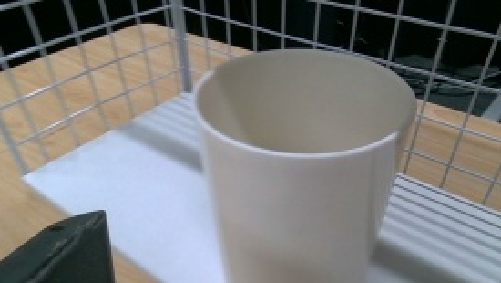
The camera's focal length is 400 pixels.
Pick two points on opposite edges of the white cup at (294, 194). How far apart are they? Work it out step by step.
Real size: about 6.0 cm
Opposite edges: (210, 194), (390, 194)
Apparent size = 390 - 210 = 180 px
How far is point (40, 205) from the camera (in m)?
0.266
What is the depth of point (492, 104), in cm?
160.3
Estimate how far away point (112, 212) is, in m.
0.237
